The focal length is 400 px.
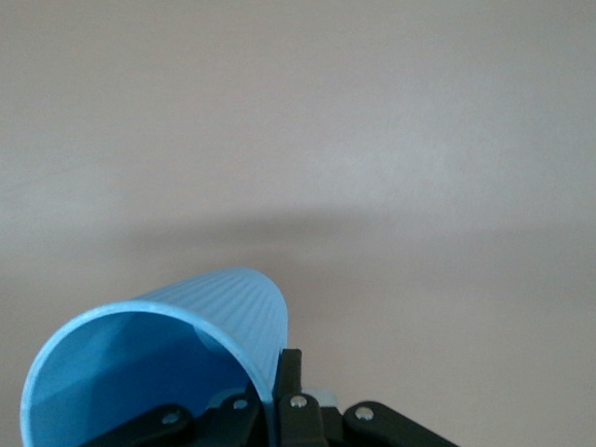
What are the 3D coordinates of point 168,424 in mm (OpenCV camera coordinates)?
(-35, 54, 106)

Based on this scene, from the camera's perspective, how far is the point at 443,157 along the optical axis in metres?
0.395

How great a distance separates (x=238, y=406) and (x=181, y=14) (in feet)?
1.335

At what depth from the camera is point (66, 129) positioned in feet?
1.397

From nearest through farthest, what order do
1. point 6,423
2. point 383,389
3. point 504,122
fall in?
point 504,122 → point 383,389 → point 6,423

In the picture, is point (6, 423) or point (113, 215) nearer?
point (113, 215)

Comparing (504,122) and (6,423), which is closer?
(504,122)

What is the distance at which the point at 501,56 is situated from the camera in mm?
382

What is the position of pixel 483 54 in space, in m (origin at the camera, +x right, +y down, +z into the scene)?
(0.181, -0.165, 0.383)

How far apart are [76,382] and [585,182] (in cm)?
44.6

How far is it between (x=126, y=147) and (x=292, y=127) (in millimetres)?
178

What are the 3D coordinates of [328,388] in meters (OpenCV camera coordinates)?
(0.033, 0.177, 0.423)

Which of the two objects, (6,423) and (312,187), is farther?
(6,423)

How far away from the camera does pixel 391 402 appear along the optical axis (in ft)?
1.373

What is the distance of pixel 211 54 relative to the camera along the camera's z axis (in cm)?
40.6

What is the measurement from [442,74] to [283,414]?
372mm

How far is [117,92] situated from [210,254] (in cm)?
19.6

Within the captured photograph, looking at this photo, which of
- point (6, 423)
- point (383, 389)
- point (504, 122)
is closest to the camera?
point (504, 122)

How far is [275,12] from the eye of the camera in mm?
398

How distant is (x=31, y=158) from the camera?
432mm

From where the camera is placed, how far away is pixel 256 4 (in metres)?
0.399

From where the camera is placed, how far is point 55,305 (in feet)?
1.451

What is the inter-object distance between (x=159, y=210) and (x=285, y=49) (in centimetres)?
21.1
